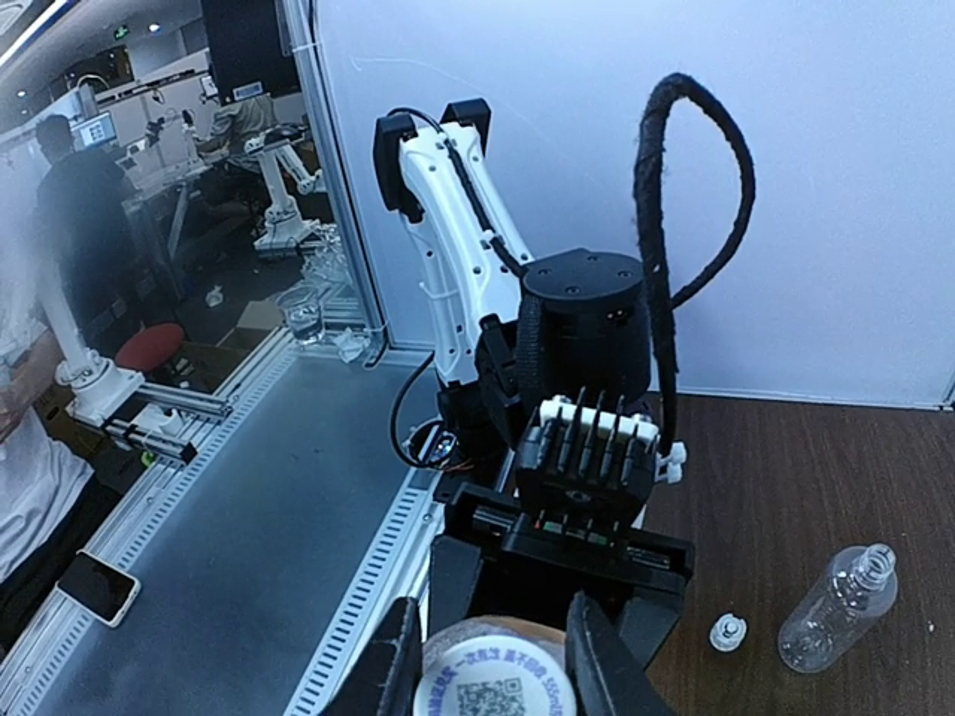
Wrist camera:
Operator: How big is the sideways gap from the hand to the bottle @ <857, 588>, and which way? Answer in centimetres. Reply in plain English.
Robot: With respect to the gripper tips, the lateral displacement of the bottle @ <857, 588> is 28.1 cm to the right.
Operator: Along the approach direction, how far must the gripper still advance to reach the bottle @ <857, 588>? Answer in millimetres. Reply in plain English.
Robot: The along-axis distance from the fingertips to the bottle @ <857, 588> works out to 128 mm.
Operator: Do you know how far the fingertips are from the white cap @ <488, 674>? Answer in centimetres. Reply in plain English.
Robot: Distance from the claw tips to the white cap @ <488, 674> is estimated at 1.4 cm.
